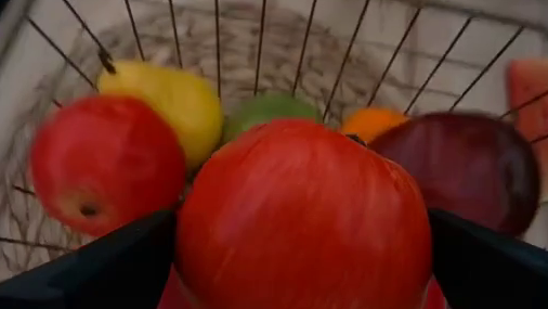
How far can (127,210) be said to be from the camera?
17.0cm

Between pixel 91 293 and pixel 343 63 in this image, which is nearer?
pixel 91 293

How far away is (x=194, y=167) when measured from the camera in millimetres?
239

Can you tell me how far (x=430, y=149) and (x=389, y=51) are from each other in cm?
21.1

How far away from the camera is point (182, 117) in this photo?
0.221m

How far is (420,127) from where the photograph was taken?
0.175 m

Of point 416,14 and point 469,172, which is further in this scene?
point 416,14

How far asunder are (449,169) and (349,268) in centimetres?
10.7

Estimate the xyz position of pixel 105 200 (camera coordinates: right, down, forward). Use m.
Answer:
(-0.079, 0.021, 0.164)

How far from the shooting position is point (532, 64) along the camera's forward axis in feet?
1.103

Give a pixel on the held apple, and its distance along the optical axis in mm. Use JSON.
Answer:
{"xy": [303, 250], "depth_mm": 78}

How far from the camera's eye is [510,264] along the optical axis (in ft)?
0.237

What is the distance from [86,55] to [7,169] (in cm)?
11.5

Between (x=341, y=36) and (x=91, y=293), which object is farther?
(x=341, y=36)

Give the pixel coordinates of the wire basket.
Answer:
(283,33)

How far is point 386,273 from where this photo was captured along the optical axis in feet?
0.268

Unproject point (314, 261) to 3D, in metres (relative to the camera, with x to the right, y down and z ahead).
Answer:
(0.009, 0.024, 0.078)

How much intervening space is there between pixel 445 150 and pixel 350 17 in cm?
23.7

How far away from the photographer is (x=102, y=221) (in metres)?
0.170
